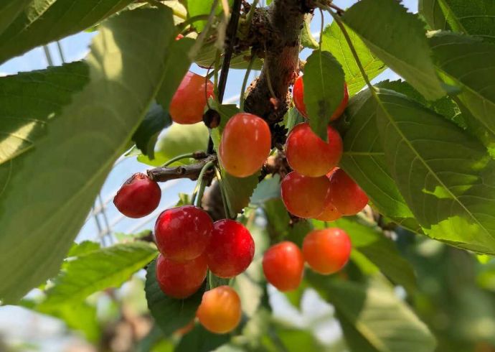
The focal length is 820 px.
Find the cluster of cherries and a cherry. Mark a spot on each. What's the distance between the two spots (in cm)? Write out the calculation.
Cluster of cherries: at (229, 235), depth ≈ 28.8 cm
Cherry: at (244, 144), depth ≈ 26.3 cm
Difference in the image plane ≈ 3.1 cm
Depth difference = 28.8 - 26.3 = 2.5 cm
Distance = √(difference in the image plane² + depth difference²) = √(3.1² + 2.5²) = 4.0 cm
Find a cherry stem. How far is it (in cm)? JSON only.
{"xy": [201, 184], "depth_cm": 31.5}
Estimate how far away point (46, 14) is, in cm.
26.2
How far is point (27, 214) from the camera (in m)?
0.205
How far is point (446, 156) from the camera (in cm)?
27.4
